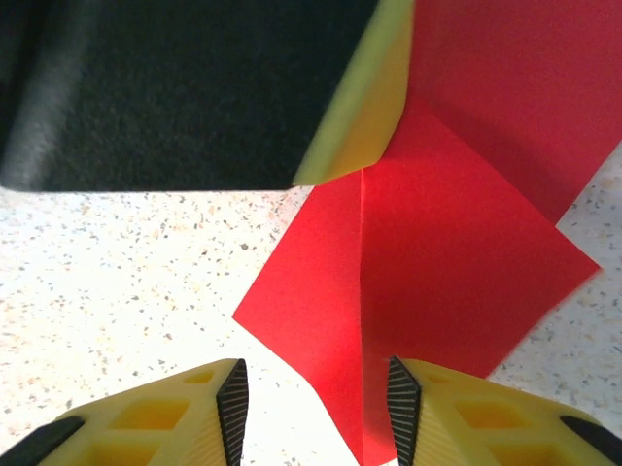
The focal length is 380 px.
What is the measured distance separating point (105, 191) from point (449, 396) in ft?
0.217

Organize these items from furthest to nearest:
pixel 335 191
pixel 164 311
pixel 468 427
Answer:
1. pixel 164 311
2. pixel 335 191
3. pixel 468 427

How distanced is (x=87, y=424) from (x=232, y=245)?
0.436ft

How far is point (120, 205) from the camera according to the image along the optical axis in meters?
0.217

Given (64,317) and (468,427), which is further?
(64,317)

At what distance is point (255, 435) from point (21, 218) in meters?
0.201

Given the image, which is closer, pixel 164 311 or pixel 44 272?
pixel 164 311

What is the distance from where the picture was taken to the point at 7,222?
0.245 metres

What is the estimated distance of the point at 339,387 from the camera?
16.7 centimetres

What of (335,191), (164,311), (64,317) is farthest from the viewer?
(64,317)

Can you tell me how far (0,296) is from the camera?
9.39 inches

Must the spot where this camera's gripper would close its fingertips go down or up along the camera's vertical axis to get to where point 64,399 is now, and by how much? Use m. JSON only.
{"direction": "down", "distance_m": 0.058}

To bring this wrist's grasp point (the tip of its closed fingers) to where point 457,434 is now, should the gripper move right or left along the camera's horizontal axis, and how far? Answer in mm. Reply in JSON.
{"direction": "right", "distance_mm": 21}

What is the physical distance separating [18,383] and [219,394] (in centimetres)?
22.7

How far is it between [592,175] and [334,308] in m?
0.116

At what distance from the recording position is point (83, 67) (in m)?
0.041

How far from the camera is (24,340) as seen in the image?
228mm

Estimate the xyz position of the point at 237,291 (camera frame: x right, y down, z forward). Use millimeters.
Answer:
(-37, 27, 187)

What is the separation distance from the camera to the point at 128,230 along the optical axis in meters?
0.213

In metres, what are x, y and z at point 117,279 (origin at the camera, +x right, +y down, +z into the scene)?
(-0.109, 0.024, 0.211)

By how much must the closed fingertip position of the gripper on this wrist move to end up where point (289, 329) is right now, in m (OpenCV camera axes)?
(-0.012, 0.009, 0.084)

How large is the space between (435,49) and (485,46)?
0.064 ft

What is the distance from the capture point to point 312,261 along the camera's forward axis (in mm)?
177

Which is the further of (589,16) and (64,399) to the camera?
(64,399)

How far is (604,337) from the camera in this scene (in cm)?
13.9

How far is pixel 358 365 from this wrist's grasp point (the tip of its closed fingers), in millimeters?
78

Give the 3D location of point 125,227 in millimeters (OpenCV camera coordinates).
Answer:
(-105, -5, 214)
